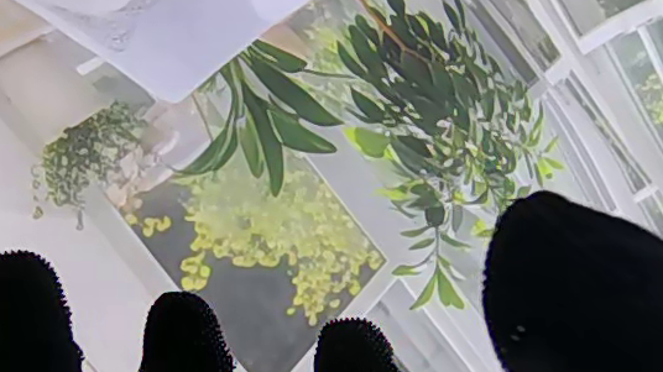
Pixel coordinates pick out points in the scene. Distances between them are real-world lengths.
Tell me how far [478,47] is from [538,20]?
17.2 cm

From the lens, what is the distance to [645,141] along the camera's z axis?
3.447 feet

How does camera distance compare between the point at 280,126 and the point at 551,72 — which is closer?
the point at 280,126

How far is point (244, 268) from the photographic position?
20.14 inches

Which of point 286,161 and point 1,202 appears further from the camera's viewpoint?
point 286,161

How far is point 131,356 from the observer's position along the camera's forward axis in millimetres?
434

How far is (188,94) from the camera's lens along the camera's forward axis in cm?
53.4

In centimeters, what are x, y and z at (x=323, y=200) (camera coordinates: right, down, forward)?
(-0.9, 1.3, 58.5)

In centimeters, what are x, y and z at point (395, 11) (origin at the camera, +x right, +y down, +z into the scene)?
(5.8, -17.7, 75.5)

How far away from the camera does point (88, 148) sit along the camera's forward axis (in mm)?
463

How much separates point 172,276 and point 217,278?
0.037 metres

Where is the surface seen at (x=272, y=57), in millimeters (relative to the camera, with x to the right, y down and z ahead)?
(-54, -111, 609)

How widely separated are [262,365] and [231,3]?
31.3 cm

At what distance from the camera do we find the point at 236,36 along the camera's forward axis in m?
0.590

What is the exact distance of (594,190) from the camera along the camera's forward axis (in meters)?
0.895

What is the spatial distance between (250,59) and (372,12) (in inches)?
7.40

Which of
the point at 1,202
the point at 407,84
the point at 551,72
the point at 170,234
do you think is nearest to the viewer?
the point at 1,202

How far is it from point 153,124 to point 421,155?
28.3 cm

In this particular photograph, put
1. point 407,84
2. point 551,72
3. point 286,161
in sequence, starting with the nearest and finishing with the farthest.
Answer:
point 286,161 → point 407,84 → point 551,72

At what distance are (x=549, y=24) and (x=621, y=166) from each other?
0.205m

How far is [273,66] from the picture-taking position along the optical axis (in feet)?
1.985

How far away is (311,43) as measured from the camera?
2.127 ft

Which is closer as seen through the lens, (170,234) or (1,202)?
(1,202)
